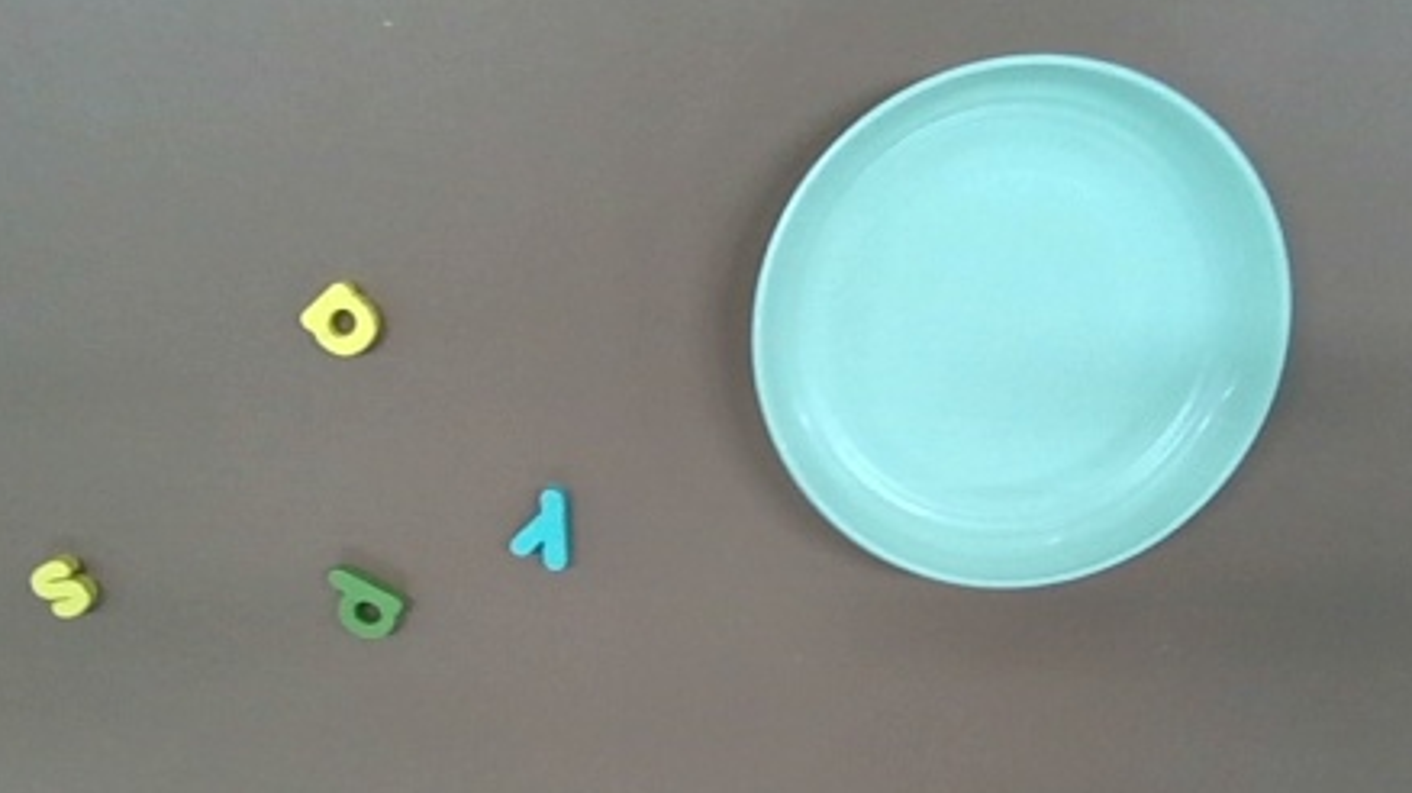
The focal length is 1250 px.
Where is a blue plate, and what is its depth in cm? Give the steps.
Pixel: (1023, 301)
Edges: (755, 320), (1287, 320)
Size in the image = 1287 − 755 = 532 px
True size ≈ 19.7 cm
Depth = focal length × true size ÷ size in the image = 1250 × 19.7 ÷ 532 = 46.3 cm
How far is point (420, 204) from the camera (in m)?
0.47
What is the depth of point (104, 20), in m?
0.45
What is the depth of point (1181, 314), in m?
0.48
